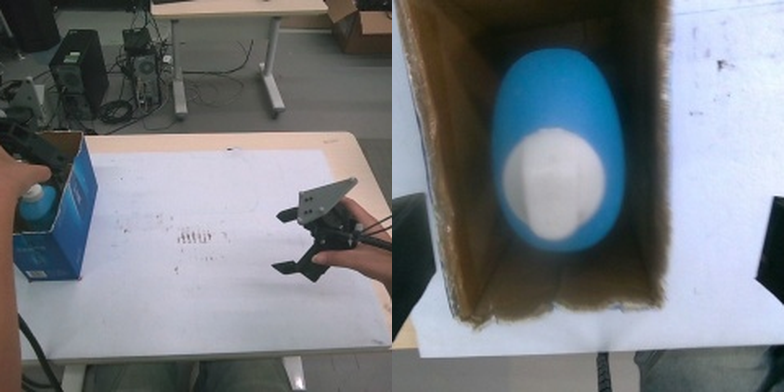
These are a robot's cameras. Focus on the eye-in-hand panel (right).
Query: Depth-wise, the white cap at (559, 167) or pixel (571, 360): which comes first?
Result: the white cap at (559, 167)
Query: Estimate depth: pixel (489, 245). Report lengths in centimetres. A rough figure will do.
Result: 20 centimetres
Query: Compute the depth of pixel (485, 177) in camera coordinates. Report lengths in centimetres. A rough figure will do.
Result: 20 centimetres
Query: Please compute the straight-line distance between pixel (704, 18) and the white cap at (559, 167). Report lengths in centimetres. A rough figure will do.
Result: 24 centimetres
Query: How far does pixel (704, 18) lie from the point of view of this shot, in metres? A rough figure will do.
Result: 0.28 metres
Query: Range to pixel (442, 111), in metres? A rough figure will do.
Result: 0.15 metres
